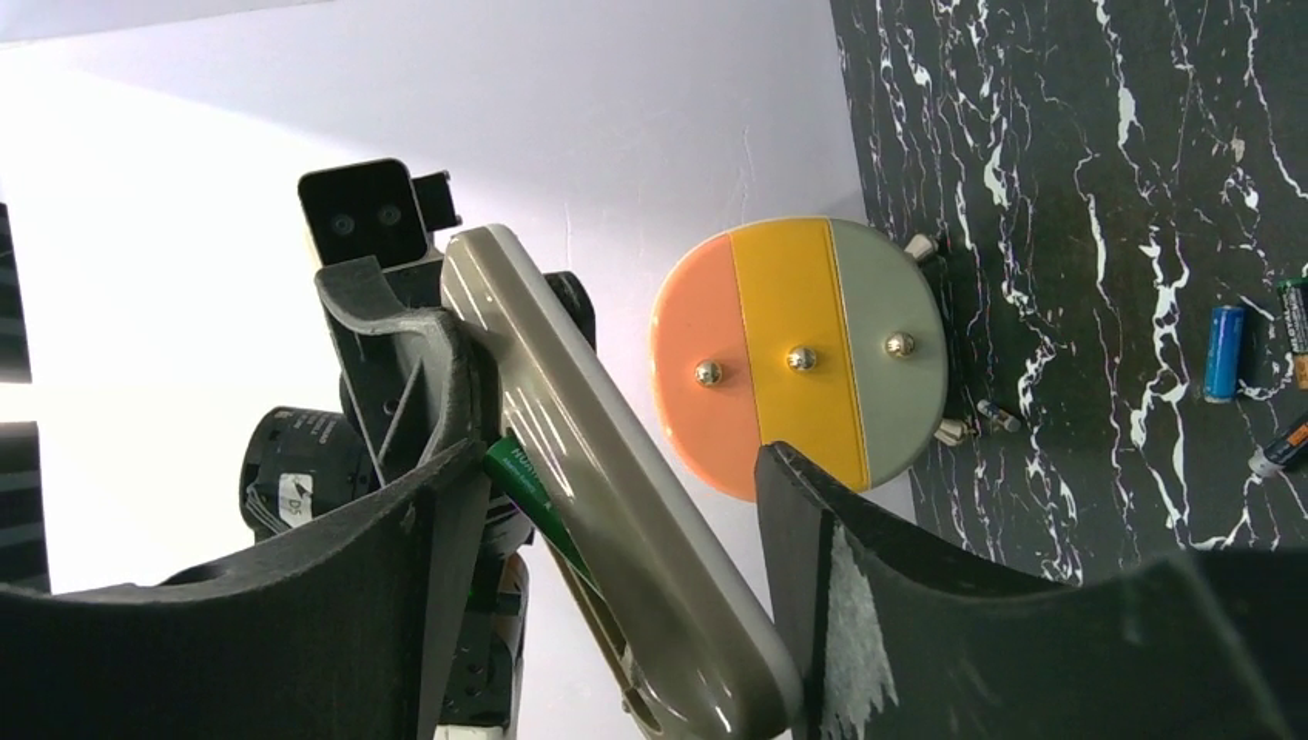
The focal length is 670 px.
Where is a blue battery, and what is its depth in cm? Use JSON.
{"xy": [1228, 315], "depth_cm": 28.1}
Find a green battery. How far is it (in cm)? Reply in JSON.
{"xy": [506, 463], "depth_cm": 14.1}
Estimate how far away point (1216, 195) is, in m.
0.287
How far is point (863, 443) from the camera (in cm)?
52.6
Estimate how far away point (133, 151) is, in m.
0.732
